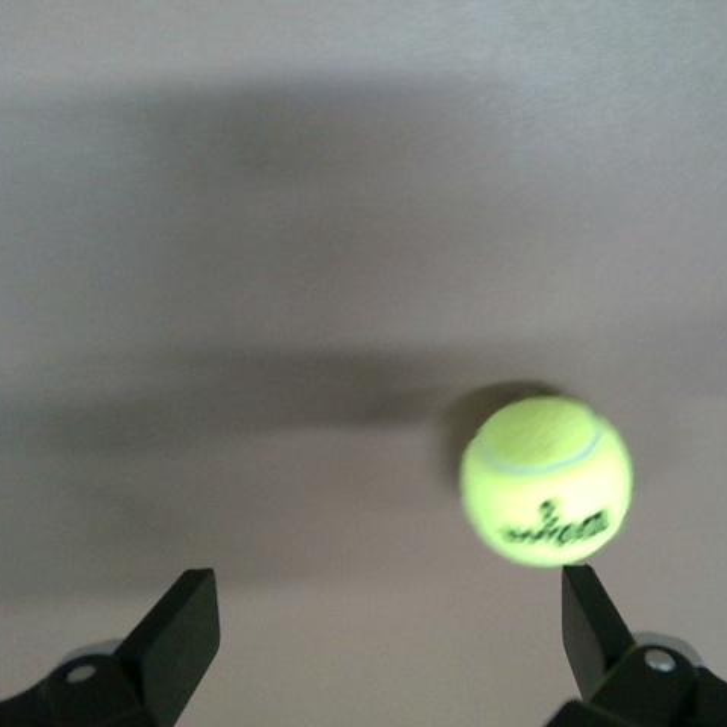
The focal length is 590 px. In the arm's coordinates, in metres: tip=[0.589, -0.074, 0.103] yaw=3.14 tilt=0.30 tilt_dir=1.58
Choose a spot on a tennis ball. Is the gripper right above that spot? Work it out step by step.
Tennis ball: at (544, 470)
Spot straight below the gripper: (400, 405)
Gap right in the picture ≈ 0.054 m
Gap up in the picture ≈ 0.000 m
Picture right, in the arm's axes = (cos(yaw), sin(yaw)) = (cos(3.14), sin(3.14)) = (-1.000, 0.002)
Picture up, in the arm's axes = (-sin(yaw), cos(yaw)) = (-0.002, -1.000)
Move = gap right * picture right + gap up * picture up = 0.054 * (-1.000, 0.002) + 0.000 * (-0.002, -1.000) = (-0.054, 0.000) m
Target = tip + move = (0.589, -0.074) + (-0.054, 0.000) = (0.535, -0.074) m
Length of the move = sqrt((-0.054)^2 + 0.000^2) = 0.054 m
Lined up (within 0.02 m)? 0.054 >= 0.02, so no
